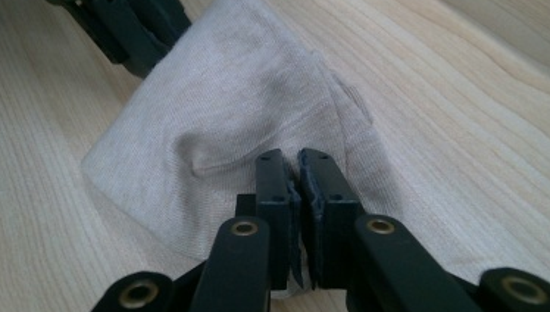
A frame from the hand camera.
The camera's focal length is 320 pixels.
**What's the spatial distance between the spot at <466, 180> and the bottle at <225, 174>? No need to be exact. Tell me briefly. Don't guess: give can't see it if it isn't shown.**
can't see it

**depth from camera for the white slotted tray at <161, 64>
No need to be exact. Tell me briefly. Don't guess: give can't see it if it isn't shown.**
can't see it

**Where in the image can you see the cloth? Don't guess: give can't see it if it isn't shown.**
<247, 103>

